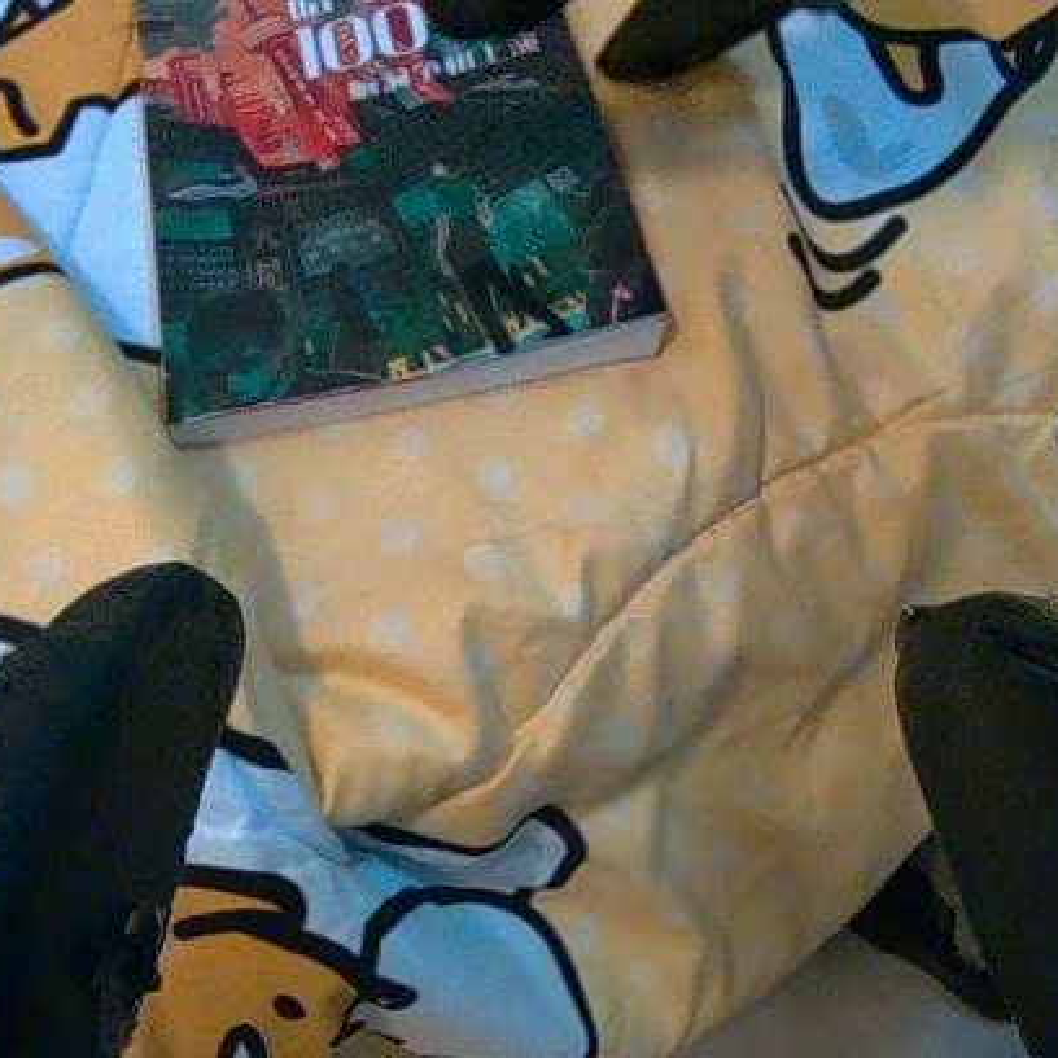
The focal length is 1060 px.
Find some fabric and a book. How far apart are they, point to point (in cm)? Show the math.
Fabric: pixel (558, 774), depth: about 28.2 cm
Book: pixel (398, 226), depth: about 31.2 cm
Gap in the image plane: about 16.2 cm
Depth gap = 31.2 - 28.2 = 3.0 cm
Straight-line distance = sqrt(gap in the image plane^2 + depth gap^2) = sqrt(16.2^2 + 3.0^2) = 16.5 cm
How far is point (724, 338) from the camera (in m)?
0.298
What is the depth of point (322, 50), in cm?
34.7
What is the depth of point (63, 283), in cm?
29.3
